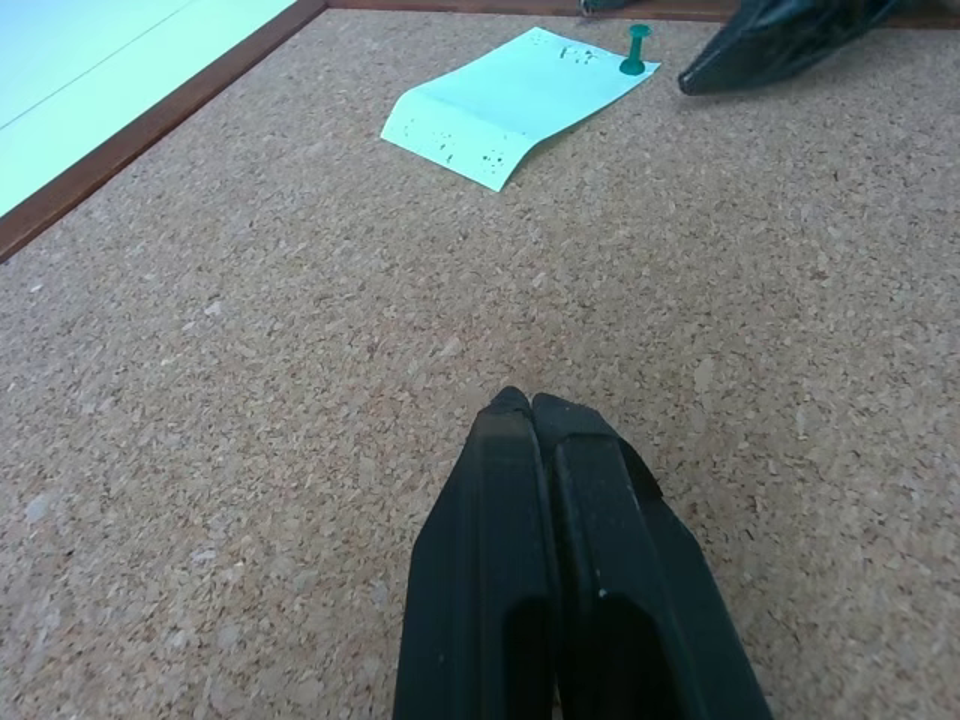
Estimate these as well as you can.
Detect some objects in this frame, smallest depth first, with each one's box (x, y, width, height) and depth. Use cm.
light green paper note: [381, 28, 277, 162], 17.4 cm
green push pin: [620, 24, 31, 51], 17.8 cm

